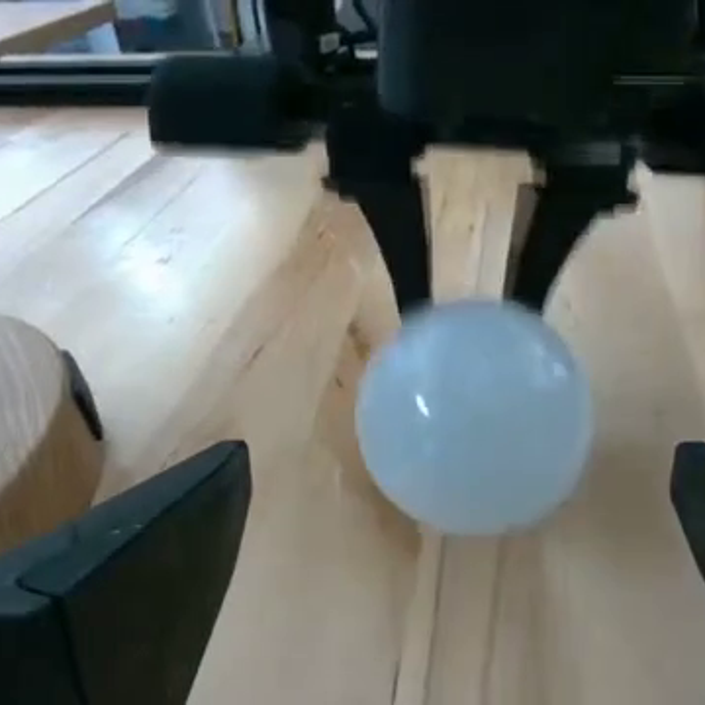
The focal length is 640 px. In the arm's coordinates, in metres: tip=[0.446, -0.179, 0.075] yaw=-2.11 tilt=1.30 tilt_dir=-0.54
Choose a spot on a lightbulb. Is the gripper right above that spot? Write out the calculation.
Lightbulb: pixel (472, 414)
Spot straight below the gripper: (447, 687)
Error right in the image ≈ 0.006 m
Error up in the image ≈ 0.037 m
Image right, in the arm's axes = (cos(yaw), sin(yaw)) = (cos(-2.11), sin(-2.11)) = (-0.513, -0.858)
Image up, in the arm's axes = (-sin(yaw), cos(yaw)) = (0.858, -0.513)
Move = error right × image right + error up × image up = 0.006 × (-0.513, -0.858) + 0.037 × (0.858, -0.513) = (0.029, -0.024) m
New position = tip + move = (0.446, -0.179) + (0.029, -0.024) = (0.475, -0.203) m
Length of the move = √(0.029² + (-0.024)²) = 0.038 m
Lined up (within 0.02 m)? 0.038 ≥ 0.02, so no
